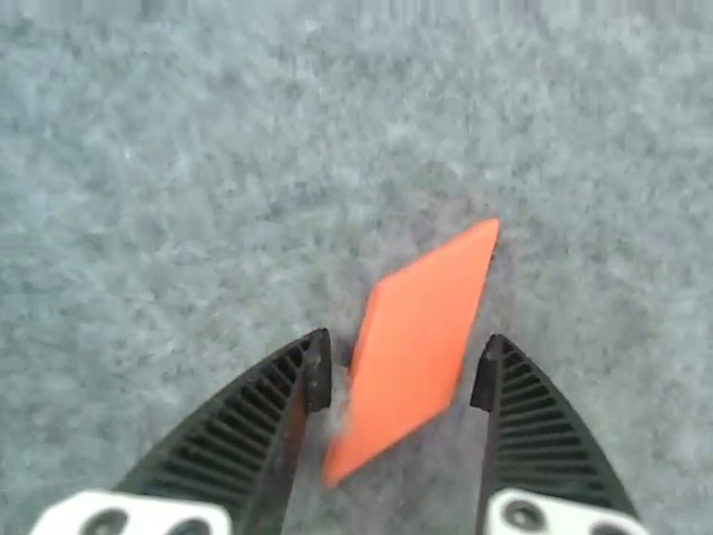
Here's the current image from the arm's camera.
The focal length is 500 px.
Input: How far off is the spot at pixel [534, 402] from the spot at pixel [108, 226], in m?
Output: 0.099 m
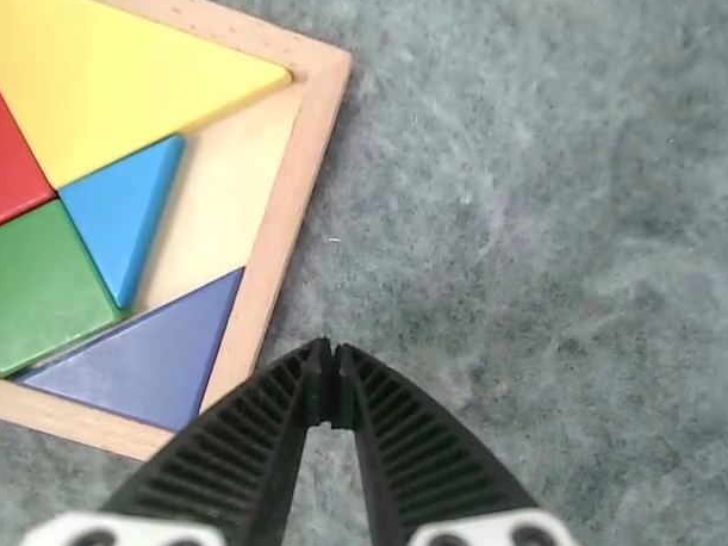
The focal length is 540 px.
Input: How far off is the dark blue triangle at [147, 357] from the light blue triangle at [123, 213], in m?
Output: 0.039 m
